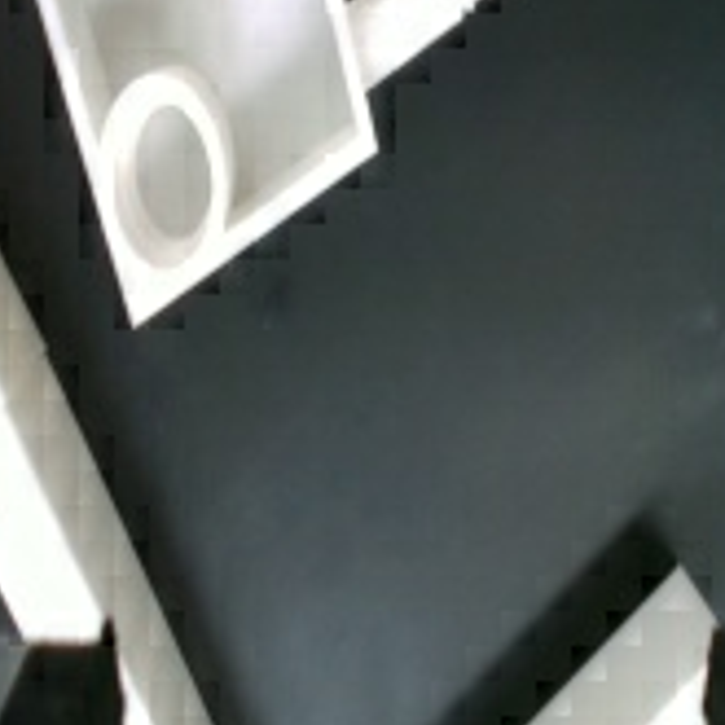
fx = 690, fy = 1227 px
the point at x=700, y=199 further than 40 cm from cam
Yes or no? no
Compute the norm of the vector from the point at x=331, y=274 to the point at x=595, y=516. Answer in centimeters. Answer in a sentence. Going straight from the point at x=331, y=274 to the point at x=595, y=516 covers 10.3 cm.
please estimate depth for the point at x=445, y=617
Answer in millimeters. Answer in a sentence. In this image, the depth of the point at x=445, y=617 is roughly 242 mm.
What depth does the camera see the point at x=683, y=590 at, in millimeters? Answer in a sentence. From the lens, the point at x=683, y=590 is about 236 mm away.
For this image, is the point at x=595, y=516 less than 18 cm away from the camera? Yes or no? no
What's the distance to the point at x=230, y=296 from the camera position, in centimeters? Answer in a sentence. In camera coordinates, the point at x=230, y=296 has a depth of 21.9 cm.
